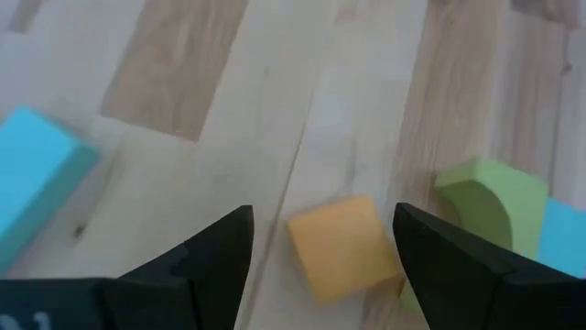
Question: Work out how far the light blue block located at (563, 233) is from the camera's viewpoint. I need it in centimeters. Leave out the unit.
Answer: 12.0

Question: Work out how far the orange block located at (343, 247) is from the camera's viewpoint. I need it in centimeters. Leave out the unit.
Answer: 11.9

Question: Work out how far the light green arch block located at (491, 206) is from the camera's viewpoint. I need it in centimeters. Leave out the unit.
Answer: 11.1

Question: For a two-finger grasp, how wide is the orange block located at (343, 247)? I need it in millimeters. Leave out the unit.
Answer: 36

